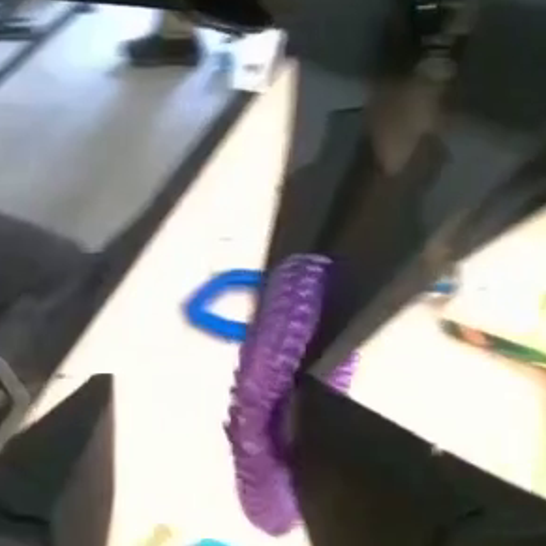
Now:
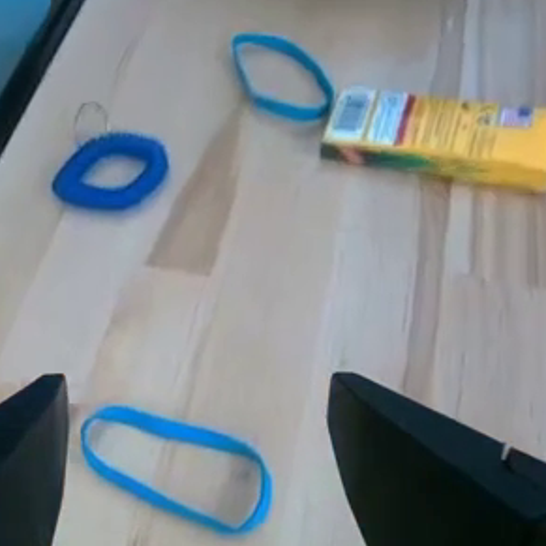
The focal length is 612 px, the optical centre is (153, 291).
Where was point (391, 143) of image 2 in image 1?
[517, 334]
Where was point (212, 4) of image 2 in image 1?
hidden
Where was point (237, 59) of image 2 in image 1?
hidden
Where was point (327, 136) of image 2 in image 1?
[448, 312]
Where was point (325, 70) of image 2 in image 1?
hidden
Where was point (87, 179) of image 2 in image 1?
[213, 305]
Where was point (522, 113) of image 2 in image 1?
out of view
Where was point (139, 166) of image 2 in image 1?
[264, 303]
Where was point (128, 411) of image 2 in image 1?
out of view
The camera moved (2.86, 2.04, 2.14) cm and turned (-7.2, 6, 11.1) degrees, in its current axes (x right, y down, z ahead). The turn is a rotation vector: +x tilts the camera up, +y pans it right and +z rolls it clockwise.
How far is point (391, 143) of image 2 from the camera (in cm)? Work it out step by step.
In image 1: (517, 334)
Lens distortion: small
Without the rotation = (517, 334) rotated by (7.2, -6, -11.1) degrees = (431, 196)
Shift in y = 196 - 143 = 53 px
Pixels from centre = 196 - 291 = -95 px
Depth = (focal length * move down - pixels from centre * move ahead) / shift = (612 * 2.04 - (-95) * 2.14) / 53 = (1248.48 - (-203.3)) / 53 = 1451.78 / 53 = 27.4 cm
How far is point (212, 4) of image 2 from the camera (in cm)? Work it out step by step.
In image 1: hidden, so can't triangulate
Depth: about 36.7 cm
